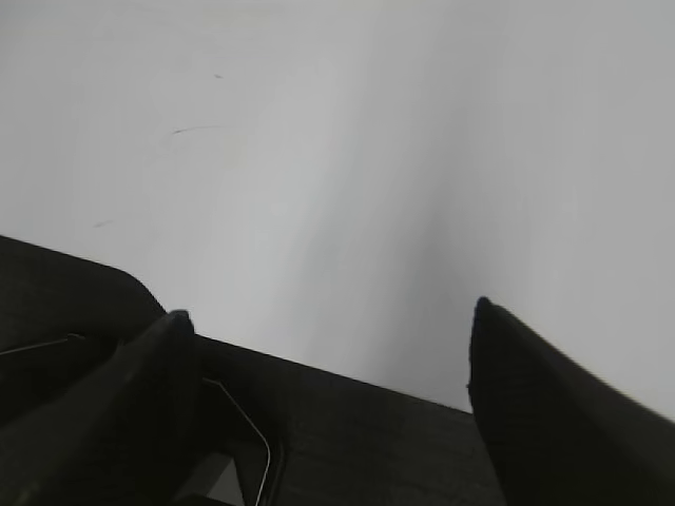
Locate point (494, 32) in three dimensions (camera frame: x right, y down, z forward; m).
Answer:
(0.110, -0.144, 0.371)

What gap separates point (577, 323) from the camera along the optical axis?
0.33m

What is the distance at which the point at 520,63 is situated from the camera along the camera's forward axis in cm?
36.7

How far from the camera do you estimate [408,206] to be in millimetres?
342

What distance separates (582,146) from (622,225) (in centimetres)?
5.9

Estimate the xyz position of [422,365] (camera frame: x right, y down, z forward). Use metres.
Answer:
(0.051, 0.081, 0.320)

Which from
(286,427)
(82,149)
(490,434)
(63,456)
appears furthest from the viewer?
(286,427)

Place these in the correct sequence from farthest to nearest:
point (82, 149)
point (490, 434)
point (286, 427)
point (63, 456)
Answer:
point (286, 427), point (82, 149), point (490, 434), point (63, 456)

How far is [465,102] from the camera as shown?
35.9 cm

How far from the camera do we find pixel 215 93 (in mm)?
349

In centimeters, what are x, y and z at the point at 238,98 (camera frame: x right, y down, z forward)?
(-6.8, -9.1, 35.0)

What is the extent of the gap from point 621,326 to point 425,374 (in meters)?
0.13

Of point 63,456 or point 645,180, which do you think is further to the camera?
point 645,180

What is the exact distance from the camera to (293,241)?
33.1cm

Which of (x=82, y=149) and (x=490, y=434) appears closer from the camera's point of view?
(x=490, y=434)

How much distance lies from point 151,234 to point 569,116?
0.29 meters

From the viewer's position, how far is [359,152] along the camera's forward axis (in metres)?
0.35

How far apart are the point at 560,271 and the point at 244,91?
0.24 m

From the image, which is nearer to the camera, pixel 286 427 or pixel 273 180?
pixel 273 180

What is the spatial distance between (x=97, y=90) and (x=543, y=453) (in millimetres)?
346

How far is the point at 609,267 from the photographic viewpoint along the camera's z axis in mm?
340

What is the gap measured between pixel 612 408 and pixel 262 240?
0.880 feet

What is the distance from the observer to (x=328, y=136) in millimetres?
349
